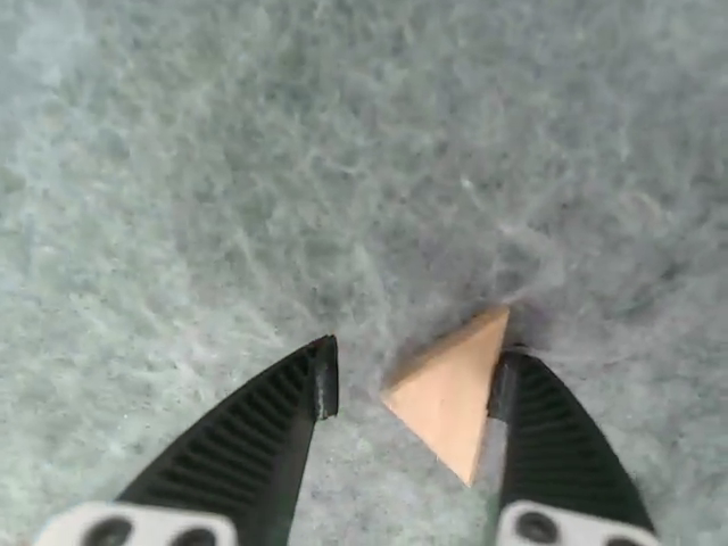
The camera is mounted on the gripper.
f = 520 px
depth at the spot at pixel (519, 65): 9 centimeters
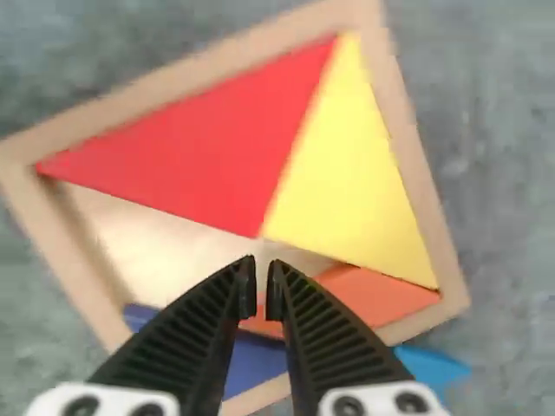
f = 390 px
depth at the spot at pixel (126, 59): 12 centimeters
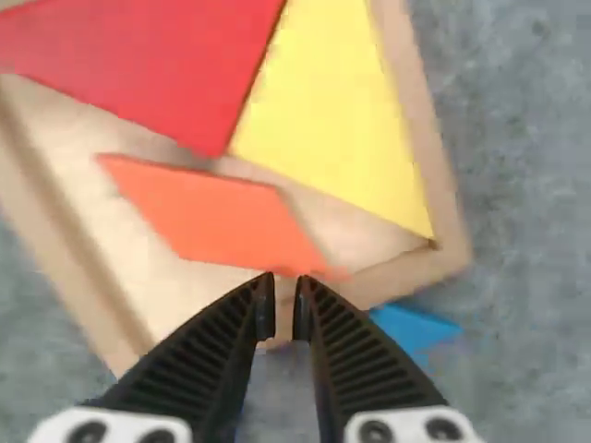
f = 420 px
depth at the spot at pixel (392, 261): 14 centimeters
